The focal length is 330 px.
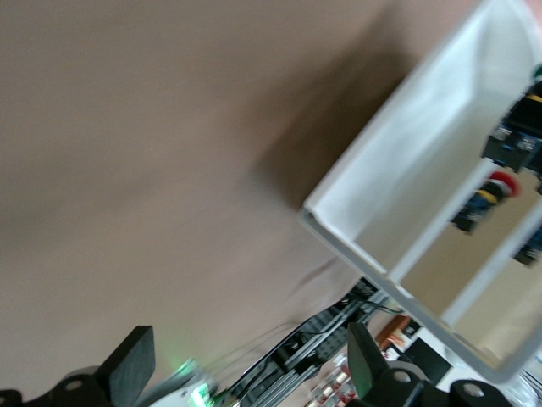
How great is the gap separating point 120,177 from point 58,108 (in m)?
0.068

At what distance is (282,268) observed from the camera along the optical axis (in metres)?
0.543

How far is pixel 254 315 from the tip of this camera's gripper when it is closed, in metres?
0.443

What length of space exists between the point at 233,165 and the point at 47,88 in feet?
0.553

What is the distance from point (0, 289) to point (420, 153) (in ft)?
1.470

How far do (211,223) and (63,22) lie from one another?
22.1 cm

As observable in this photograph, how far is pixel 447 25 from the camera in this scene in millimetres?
430

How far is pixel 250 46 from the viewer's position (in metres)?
0.261

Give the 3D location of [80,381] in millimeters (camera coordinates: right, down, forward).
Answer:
(-62, 56, 105)

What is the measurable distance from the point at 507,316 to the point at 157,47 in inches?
15.78

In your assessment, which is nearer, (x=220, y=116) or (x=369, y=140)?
(x=220, y=116)

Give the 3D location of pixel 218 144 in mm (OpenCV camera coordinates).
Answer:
(-51, -57, 300)

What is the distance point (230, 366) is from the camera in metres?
0.671

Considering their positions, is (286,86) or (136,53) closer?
(136,53)

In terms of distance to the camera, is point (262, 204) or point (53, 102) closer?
point (53, 102)

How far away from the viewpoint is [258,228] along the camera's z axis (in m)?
0.426

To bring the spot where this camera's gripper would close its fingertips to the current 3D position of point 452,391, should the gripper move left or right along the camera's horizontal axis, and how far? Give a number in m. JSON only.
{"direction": "right", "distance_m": 0.064}

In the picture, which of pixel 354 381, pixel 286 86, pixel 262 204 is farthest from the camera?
pixel 262 204

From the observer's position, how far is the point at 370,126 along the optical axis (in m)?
0.352

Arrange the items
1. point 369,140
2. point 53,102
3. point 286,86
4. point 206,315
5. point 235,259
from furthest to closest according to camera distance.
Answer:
1. point 206,315
2. point 235,259
3. point 369,140
4. point 286,86
5. point 53,102

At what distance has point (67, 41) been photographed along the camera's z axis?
0.184m

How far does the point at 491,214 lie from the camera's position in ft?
1.230

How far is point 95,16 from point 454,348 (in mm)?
400

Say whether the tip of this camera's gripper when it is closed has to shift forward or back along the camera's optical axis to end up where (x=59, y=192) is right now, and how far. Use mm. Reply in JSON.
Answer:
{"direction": "forward", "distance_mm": 68}

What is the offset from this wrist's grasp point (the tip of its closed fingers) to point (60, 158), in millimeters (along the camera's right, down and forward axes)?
(-133, -95, 54)

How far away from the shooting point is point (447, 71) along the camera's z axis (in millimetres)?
345

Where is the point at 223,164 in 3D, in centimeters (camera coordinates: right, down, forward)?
(-4.8, -4.2, 31.9)
